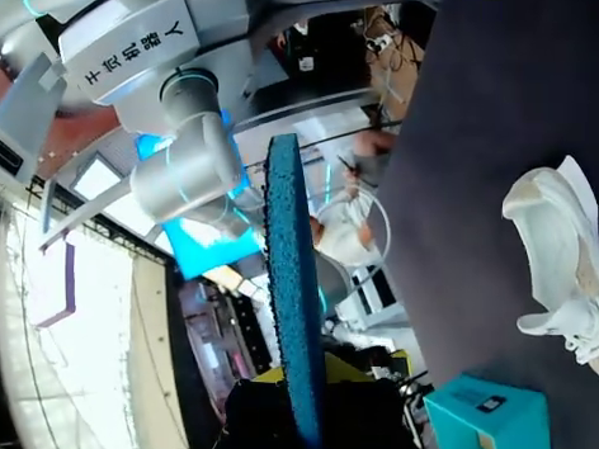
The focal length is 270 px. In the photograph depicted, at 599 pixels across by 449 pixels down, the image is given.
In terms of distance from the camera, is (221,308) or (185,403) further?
(221,308)

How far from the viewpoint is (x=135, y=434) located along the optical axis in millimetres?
3142

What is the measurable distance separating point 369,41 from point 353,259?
1.556m

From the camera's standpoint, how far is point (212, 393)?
17.470 feet

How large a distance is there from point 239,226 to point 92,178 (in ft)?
8.975

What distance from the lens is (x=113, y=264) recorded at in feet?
14.674

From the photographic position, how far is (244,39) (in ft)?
1.501

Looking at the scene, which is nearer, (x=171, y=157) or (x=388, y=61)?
(x=171, y=157)

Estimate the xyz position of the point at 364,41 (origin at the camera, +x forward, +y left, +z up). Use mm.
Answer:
(1681, -468, 1436)

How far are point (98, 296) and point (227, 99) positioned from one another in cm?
501.5

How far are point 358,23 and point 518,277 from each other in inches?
78.67

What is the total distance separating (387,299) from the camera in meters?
3.207

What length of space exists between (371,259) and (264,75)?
5.001ft

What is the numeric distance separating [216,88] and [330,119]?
1.585 meters

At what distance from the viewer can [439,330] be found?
2.273ft

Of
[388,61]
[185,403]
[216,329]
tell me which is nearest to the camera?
[388,61]

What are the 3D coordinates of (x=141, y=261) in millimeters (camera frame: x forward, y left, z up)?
(5403, 3670, -772)

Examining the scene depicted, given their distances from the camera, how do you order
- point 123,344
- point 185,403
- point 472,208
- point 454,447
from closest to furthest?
point 472,208
point 454,447
point 123,344
point 185,403

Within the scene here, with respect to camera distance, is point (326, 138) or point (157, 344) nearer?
point (326, 138)

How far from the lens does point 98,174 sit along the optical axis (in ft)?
7.609

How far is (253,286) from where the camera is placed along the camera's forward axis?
268.37 inches

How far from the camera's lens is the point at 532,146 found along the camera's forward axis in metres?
0.244

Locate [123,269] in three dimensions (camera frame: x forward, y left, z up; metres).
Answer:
(4.764, 3.752, -0.849)
